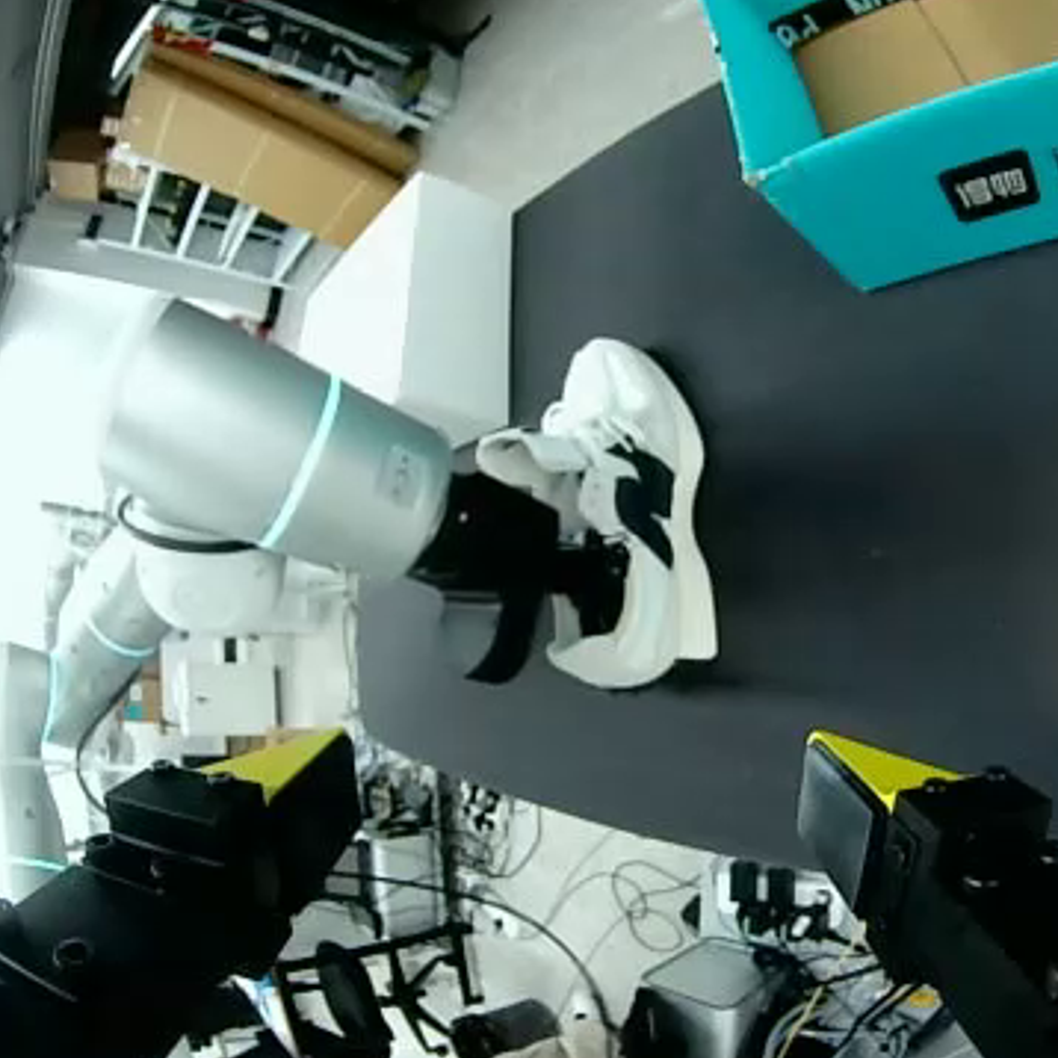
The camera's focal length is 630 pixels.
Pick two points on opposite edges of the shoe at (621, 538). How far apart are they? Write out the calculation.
Physical span ≈ 24.4 cm
Edges: (565, 384), (669, 666)
Span in the image = √((669 - 565)² + (666 - 384)²) = 301 px
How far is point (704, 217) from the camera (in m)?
0.512
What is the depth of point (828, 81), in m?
0.409
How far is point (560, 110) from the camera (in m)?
2.101
